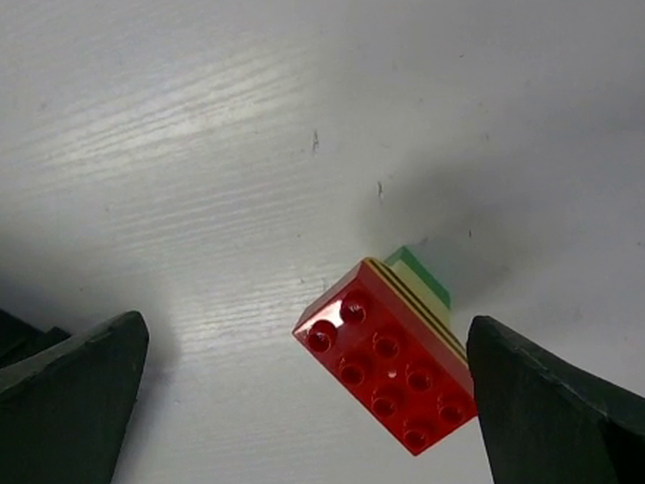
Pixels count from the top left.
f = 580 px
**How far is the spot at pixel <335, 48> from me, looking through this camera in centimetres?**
24.0

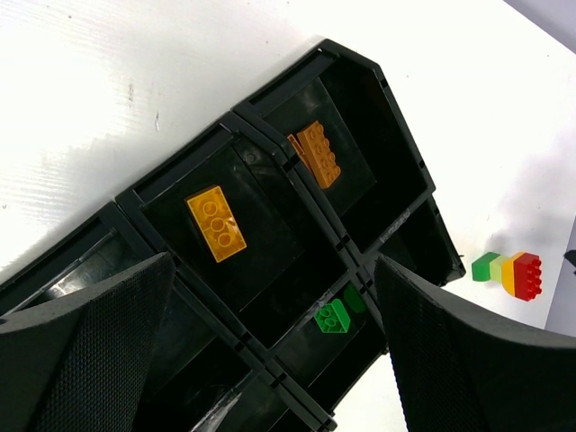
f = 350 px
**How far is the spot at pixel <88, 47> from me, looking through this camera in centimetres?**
26.9

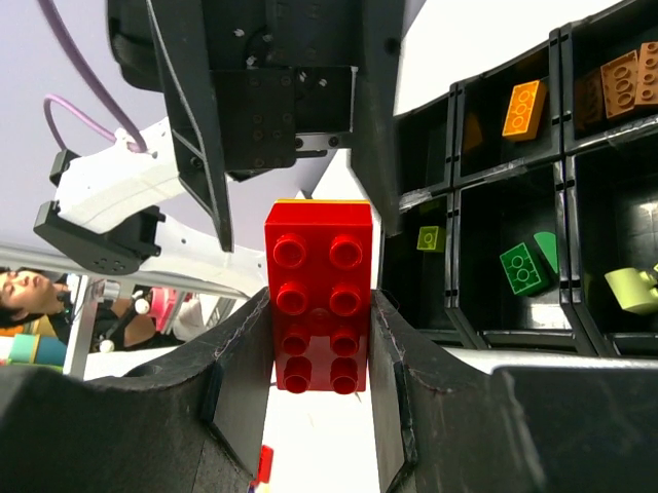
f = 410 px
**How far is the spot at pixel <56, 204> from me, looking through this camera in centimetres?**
39.1

